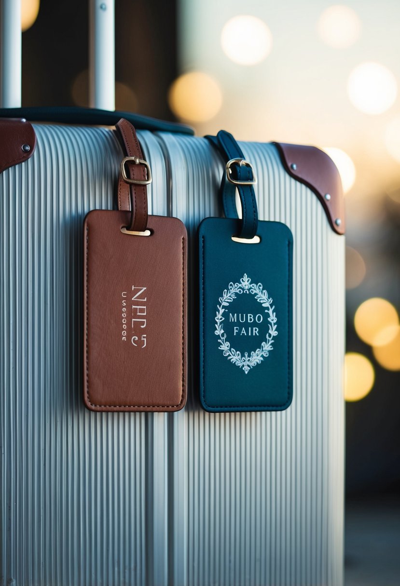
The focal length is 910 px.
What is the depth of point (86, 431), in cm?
51.4
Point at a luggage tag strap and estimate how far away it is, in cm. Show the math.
Location: (133, 179)
Opposite edges: (126, 120), (138, 231)
Size in pixels = sqrt((138 - 126)^2 + (231 - 120)^2) = 112 px
Physical size ≈ 6.3 cm
Distance from the camera = focal length * physical size / size in pixels = 910 * 6.3 / 112 = 51.2 cm
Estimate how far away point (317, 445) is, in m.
0.56
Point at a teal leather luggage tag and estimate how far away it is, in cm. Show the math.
Location: (243, 302)
Opposite edges: (227, 133), (248, 410)
Size in pixels = sqrt((248 - 227)^2 + (410 - 133)^2) = 278 px
Physical size ≈ 16.2 cm
Distance from the camera = focal length * physical size / size in pixels = 910 * 16.2 / 278 = 53.0 cm
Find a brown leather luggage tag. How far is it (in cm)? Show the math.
Location: (135, 300)
Opposite edges: (128, 122), (137, 410)
Size in pixels = sqrt((137 - 128)^2 + (410 - 122)^2) = 288 px
Physical size ≈ 16.1 cm
Distance from the camera = focal length * physical size / size in pixels = 910 * 16.1 / 288 = 50.9 cm
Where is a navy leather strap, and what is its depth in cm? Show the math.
Location: (230, 187)
Opposite edges: (222, 130), (250, 236)
Size in pixels = sqrt((250 - 222)^2 + (236 - 130)^2) = 110 px
Physical size ≈ 6.5 cm
Distance from the camera = focal length * physical size / size in pixels = 910 * 6.5 / 110 = 53.8 cm
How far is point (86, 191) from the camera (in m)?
0.52
